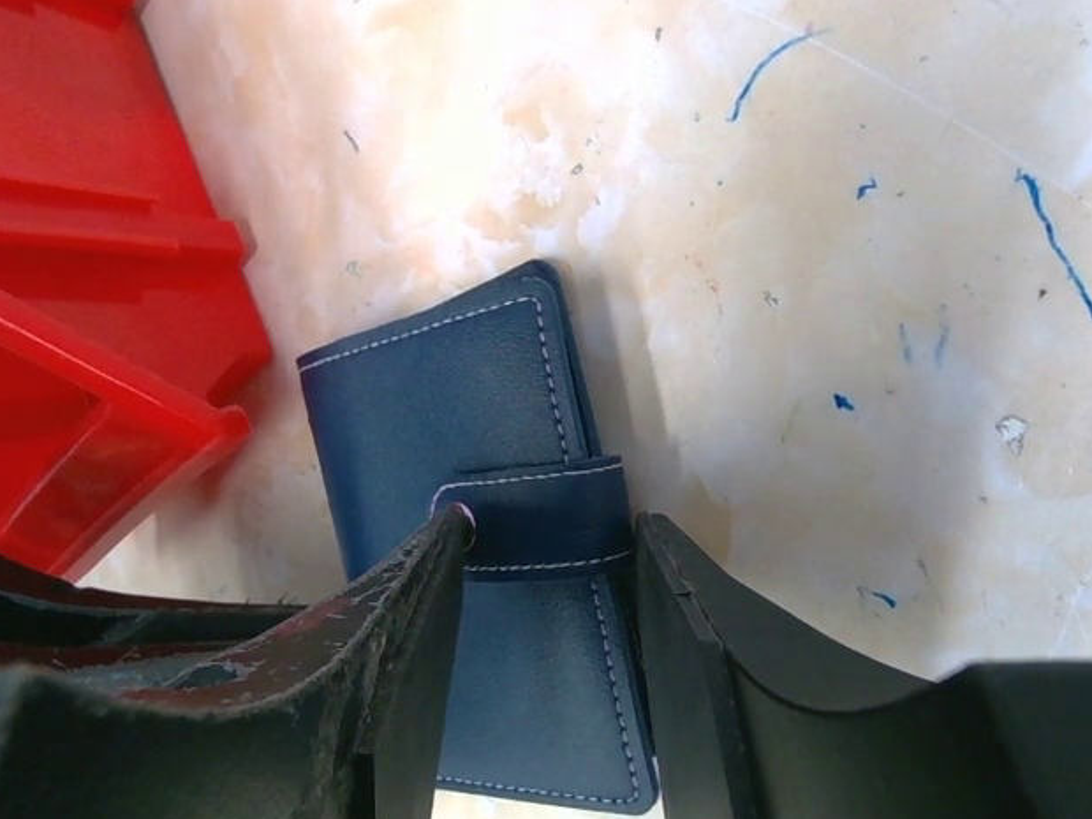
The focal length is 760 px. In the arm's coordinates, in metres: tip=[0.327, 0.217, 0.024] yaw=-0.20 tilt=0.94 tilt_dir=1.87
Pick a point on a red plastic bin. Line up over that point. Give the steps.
Red plastic bin: pixel (46, 340)
Spot straight below the gripper: (552, 529)
Offset right in the picture ≈ -0.093 m
Offset up in the picture ≈ 0.036 m
Picture right, in the arm's axes = (cos(yaw), sin(yaw)) = (cos(-0.20), sin(-0.20)) = (0.980, -0.199)
Picture up, in the arm's axes = (-sin(yaw), cos(yaw)) = (0.199, 0.980)
Move = offset right · picture right + offset up · picture up = -0.093 · (0.980, -0.199) + 0.036 · (0.199, 0.980) = (-0.084, 0.054) m
New position = tip + move = (0.327, 0.217) + (-0.084, 0.054) = (0.243, 0.271) m
Distance to move = √((-0.084)² + 0.054²) = 0.100 m
Lined up before the move (within 0.02 m)? 0.100 ≥ 0.02, so no
